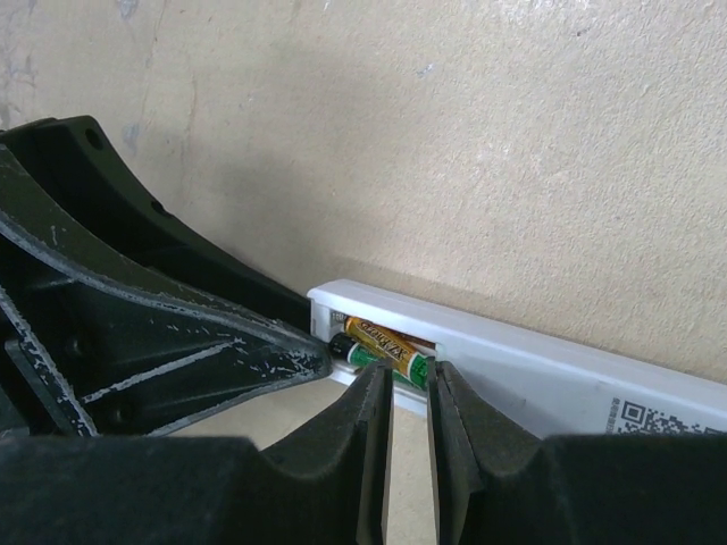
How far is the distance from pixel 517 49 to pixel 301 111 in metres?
0.095

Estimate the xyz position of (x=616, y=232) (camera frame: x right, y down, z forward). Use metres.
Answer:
(0.078, -0.012, 0.144)

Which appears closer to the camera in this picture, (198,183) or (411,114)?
(411,114)

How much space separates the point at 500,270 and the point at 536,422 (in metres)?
0.053

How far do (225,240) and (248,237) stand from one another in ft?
0.053

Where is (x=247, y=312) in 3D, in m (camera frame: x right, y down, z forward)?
(-0.040, 0.014, 0.175)

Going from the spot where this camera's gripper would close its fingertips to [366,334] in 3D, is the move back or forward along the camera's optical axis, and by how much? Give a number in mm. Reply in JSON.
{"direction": "forward", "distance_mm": 30}

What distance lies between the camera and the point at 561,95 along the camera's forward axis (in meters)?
0.150

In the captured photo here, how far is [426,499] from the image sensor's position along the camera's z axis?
194 millimetres

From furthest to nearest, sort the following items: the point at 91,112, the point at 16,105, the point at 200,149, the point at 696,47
1. the point at 16,105
2. the point at 91,112
3. the point at 200,149
4. the point at 696,47

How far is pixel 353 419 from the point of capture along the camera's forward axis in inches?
3.71

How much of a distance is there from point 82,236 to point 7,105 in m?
0.296

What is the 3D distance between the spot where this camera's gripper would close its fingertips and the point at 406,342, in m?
0.022

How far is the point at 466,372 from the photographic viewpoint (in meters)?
0.152

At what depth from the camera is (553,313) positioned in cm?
15.7

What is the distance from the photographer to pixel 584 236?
0.150m

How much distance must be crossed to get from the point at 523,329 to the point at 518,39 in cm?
9.5

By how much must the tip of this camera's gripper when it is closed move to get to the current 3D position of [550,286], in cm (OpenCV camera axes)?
(4.7, -2.4, 1.0)

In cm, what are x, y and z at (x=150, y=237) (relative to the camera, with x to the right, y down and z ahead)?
(-7.7, -1.3, 18.8)

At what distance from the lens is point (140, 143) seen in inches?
11.23

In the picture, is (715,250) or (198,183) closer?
(715,250)

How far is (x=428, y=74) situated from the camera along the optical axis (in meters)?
0.178

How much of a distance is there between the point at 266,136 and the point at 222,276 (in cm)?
7.2

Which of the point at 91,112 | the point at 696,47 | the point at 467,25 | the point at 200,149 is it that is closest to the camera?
the point at 696,47

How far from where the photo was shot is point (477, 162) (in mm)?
169

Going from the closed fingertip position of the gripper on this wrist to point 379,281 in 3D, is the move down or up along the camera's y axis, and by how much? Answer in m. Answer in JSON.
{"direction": "up", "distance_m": 0.025}

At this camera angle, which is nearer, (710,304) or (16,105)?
(710,304)
